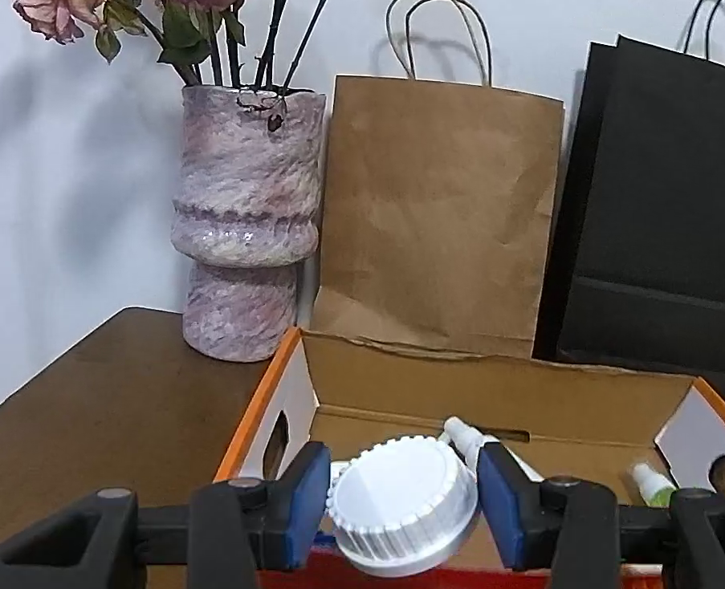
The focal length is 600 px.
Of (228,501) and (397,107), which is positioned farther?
(397,107)

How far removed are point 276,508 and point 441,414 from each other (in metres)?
0.375

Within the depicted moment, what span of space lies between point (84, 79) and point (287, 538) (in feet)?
2.144

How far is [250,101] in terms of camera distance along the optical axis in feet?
1.475

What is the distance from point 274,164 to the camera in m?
0.478

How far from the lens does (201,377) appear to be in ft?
1.669

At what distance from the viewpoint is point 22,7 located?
34.6cm

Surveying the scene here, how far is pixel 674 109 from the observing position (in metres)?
0.423

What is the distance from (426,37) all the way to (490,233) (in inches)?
7.96

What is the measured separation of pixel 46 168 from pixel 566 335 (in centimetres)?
60.4

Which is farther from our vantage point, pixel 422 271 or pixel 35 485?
pixel 422 271

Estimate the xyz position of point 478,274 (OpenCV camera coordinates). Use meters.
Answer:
(0.103, -0.018, 0.523)

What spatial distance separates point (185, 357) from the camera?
54.0 centimetres

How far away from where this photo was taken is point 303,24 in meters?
0.548

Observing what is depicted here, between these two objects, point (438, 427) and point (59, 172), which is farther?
point (59, 172)

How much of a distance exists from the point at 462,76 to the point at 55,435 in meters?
0.473

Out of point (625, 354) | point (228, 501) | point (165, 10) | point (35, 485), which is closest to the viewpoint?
point (228, 501)

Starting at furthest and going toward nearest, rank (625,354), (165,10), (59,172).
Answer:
(59,172), (625,354), (165,10)

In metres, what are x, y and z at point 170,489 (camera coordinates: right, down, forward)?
(-0.127, 0.126, 0.363)

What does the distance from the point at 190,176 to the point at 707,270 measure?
44.7 centimetres

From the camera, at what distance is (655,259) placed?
1.501 ft

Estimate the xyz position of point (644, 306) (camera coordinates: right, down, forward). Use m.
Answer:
(0.238, 0.009, 0.469)

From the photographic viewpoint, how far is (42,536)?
8.0 centimetres
